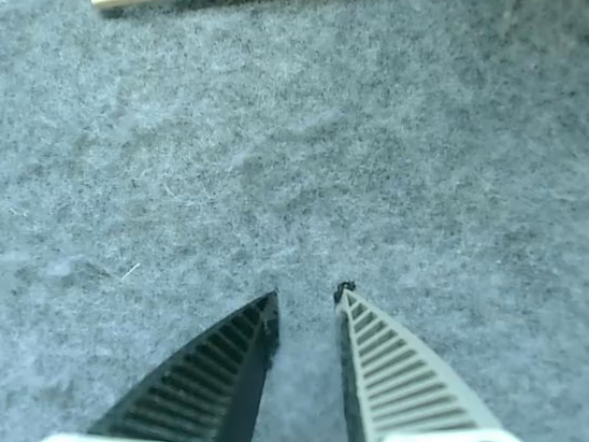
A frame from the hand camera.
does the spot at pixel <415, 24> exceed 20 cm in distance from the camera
No.
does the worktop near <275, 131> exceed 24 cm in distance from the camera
No.
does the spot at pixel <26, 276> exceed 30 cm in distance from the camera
No.
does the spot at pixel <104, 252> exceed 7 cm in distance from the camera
Yes.
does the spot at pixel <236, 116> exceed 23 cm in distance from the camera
No.
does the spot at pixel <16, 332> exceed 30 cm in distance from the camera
No.
